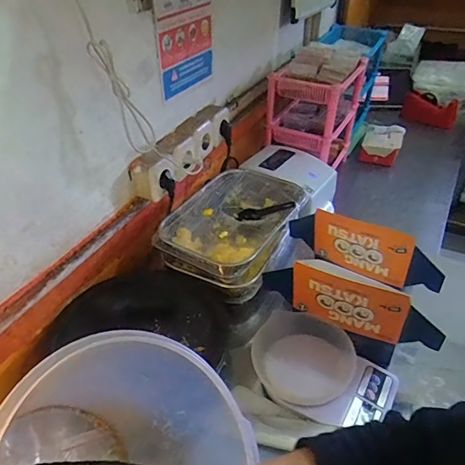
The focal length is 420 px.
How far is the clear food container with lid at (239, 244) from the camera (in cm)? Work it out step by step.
Endpoints: (296, 183), (228, 302)
Real size ≈ 28.7 cm
Apparent size = sqrt((296 - 228)^2 + (302 - 183)^2) = 137 px
Depth = focal length * real size / apparent size = 420 * 28.7 / 137 = 88.0 cm
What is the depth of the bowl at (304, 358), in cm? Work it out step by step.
Endpoints: (251, 358), (357, 358)
Real size ≈ 16.8 cm
Apparent size = 357 - 251 = 106 px
Depth = focal length * real size / apparent size = 420 * 16.8 / 106 = 66.6 cm
